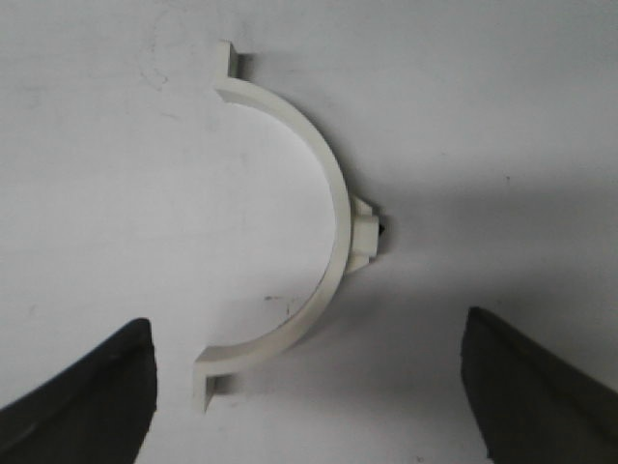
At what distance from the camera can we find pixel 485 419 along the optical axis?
10.6 centimetres

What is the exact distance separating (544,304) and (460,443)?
7.4 cm

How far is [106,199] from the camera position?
0.224 m

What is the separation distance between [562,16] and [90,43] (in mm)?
221

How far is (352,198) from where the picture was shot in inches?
8.40

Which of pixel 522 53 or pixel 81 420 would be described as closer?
pixel 81 420

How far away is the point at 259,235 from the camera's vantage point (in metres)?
0.223

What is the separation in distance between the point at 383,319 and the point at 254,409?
7.3 centimetres

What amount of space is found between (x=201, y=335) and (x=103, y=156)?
9.6 cm

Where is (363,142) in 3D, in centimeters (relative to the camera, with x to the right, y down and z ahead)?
(2.7, -3.7, 22.3)

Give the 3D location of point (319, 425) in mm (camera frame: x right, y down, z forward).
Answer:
(6, 94, 220)

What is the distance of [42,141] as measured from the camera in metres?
0.225

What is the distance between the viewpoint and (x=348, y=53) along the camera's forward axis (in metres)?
0.224

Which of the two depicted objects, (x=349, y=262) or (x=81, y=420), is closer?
(x=81, y=420)

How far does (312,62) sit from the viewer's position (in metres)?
0.224

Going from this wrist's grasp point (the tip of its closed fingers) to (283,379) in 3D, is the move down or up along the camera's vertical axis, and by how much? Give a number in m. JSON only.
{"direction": "down", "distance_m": 0.041}

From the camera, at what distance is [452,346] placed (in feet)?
0.722

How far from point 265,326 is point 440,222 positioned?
95 millimetres

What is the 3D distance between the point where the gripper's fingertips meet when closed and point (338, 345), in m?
0.109

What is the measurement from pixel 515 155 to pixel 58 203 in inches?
8.41

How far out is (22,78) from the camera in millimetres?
225

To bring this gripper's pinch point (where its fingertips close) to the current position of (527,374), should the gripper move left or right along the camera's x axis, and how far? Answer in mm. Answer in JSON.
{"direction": "right", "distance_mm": 37}

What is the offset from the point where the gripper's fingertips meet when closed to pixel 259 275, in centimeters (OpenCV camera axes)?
(-2.5, -0.7, 10.6)

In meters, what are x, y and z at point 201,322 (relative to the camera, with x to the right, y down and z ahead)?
(-0.049, 0.047, 0.222)
